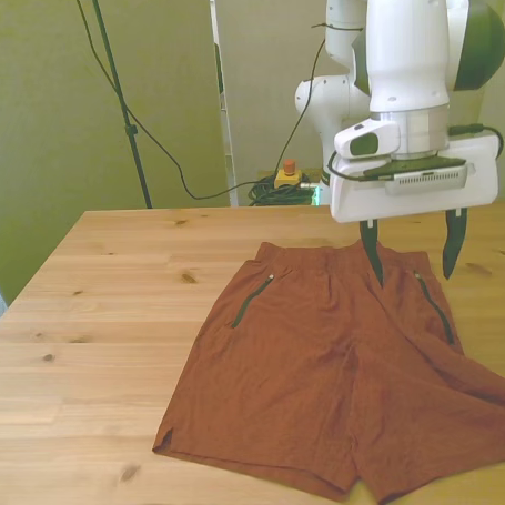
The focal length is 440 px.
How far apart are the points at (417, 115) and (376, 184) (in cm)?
9.0
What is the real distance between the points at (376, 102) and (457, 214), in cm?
16.8
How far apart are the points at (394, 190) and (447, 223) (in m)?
0.082
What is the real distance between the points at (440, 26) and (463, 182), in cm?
16.9
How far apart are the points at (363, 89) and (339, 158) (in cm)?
10.0
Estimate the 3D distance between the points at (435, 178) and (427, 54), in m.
0.136
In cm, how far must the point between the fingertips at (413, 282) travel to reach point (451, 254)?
6.0
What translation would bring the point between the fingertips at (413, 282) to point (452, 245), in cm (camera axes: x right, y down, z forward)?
3.8, -4.8, -3.1
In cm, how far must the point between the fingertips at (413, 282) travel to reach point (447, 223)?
9.0
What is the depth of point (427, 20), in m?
0.422
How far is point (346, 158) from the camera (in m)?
0.479
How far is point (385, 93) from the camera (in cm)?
45.7
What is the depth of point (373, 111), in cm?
47.5
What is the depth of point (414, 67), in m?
0.434
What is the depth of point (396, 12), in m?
0.421
